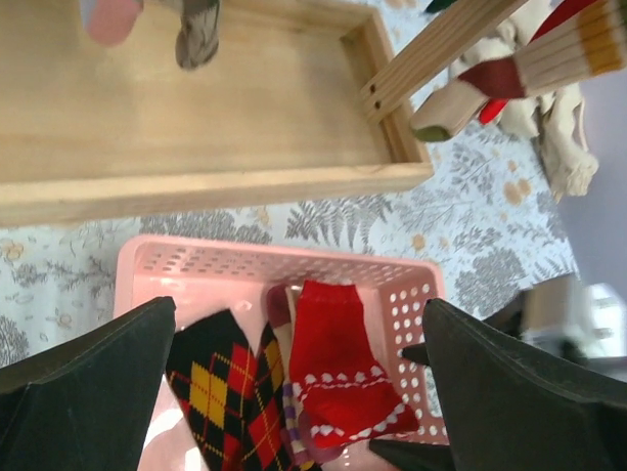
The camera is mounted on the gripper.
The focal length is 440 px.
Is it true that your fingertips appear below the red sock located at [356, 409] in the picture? no
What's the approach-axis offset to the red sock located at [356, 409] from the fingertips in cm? 3.7
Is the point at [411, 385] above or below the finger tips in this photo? below
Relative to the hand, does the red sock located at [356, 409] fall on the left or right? right
